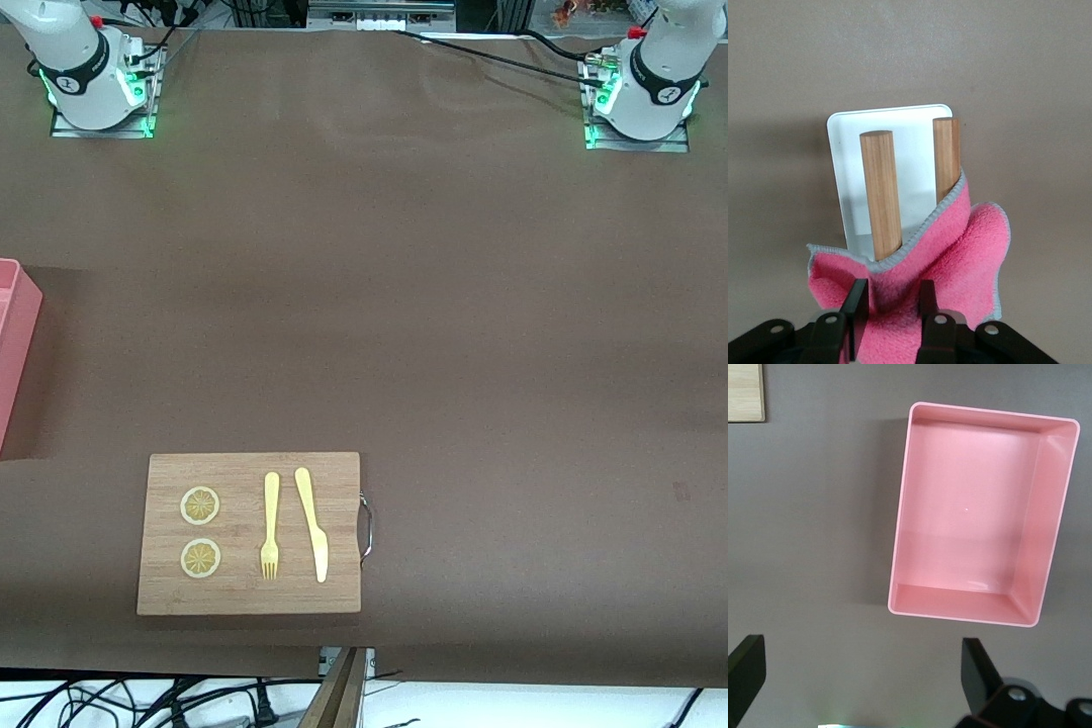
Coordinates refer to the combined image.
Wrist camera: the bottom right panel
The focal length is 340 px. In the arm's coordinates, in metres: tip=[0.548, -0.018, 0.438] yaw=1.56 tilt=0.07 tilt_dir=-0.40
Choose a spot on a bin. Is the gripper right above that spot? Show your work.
Bin: pixel (1055, 520)
Spot straight below the gripper: (886, 510)
Gap right in the image ≈ 0.258 m
Gap up in the image ≈ -0.003 m
Image right, in the arm's axes = (cos(yaw), sin(yaw)) = (cos(1.56), sin(1.56)) = (0.011, 1.000)
Image up, in the arm's axes = (-sin(yaw), cos(yaw)) = (-1.000, 0.011)
Move = gap right × image right + gap up × image up = 0.258 × (0.011, 1.000) + (-0.003) × (-1.000, 0.011) = (0.006, 0.258) m
New position = tip + move = (0.548, -0.018) + (0.006, 0.258) = (0.554, 0.240) m
Length of the move = √(0.006² + 0.258²) = 0.258 m
Lined up (within 0.02 m)? 0.258 ≥ 0.02, so no
